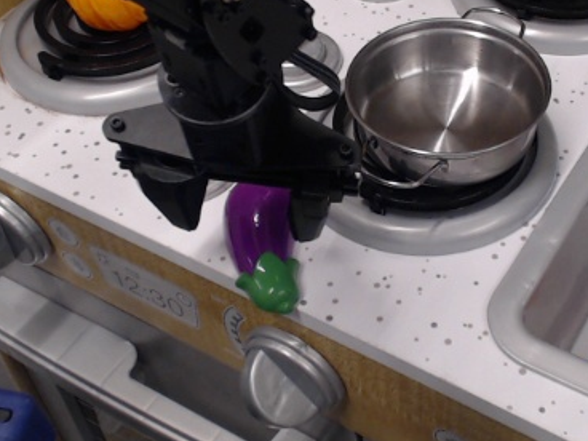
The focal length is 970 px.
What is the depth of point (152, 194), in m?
0.401
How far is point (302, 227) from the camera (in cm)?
41.3
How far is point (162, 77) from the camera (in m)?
0.343
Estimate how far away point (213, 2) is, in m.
0.278
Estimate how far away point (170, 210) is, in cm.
41.3
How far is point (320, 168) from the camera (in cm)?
38.0
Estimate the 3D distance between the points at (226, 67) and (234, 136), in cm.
4.5
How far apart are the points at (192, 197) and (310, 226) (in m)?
0.058
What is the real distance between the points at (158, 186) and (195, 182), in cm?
3.8
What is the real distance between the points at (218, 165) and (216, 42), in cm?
8.0
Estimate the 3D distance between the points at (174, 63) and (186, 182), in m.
0.101
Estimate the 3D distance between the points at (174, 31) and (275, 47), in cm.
3.4
